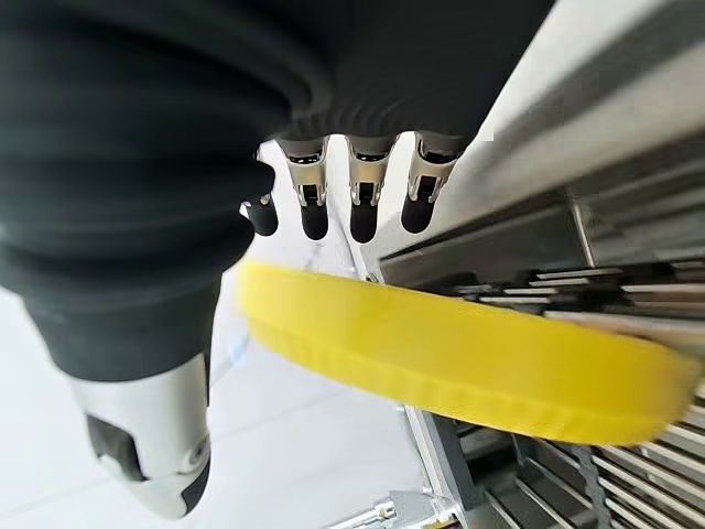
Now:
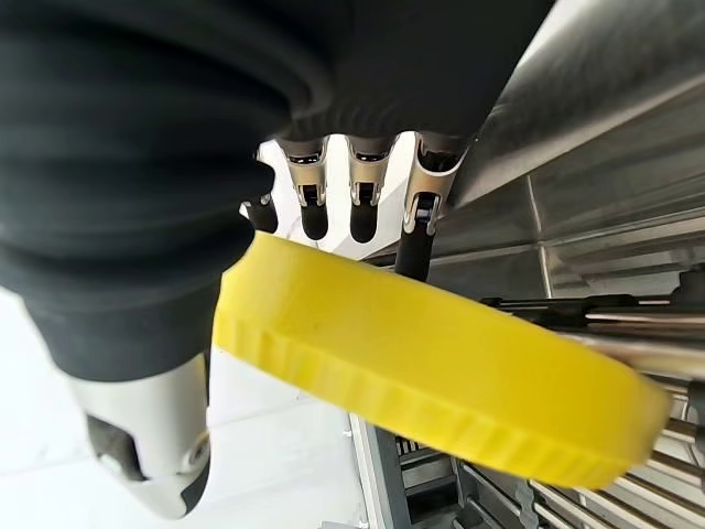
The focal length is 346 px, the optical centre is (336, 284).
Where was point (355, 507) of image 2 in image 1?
[416, 475]
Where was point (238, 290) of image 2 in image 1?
[292, 322]
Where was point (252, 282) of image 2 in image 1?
[303, 314]
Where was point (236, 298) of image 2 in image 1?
[292, 328]
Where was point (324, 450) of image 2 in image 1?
[380, 427]
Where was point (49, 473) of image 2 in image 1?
hidden
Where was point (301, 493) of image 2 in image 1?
[364, 468]
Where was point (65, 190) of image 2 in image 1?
on the gripper
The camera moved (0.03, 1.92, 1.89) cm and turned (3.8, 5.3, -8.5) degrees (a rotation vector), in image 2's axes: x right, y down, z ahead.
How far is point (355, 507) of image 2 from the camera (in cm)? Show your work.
Match in image 1: (416, 475)
Lens distortion: small
Corrected for the turn = (416, 475) rotated by (-3.8, -5.3, 8.5) degrees = (354, 511)
Disparity in y = 511 - 507 = 4 px, too small to triangulate
Estimated depth ≈ 51.3 cm
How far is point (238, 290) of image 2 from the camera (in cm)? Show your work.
Match in image 1: (292, 322)
Lens distortion: small
Corrected for the turn = (292, 322) rotated by (-3.8, -5.3, 8.5) degrees = (252, 337)
Disparity in y = 337 - 290 = 47 px
Pixels from centre = 337 - 284 = 53 px
Depth = (focal length * move down - pixels from centre * move ahead) / disparity = (346 * 1.92 - 53 * 1.89) / 47 = (664.32 - 100.17) / 47 = 564.15 / 47 = 12.0 cm
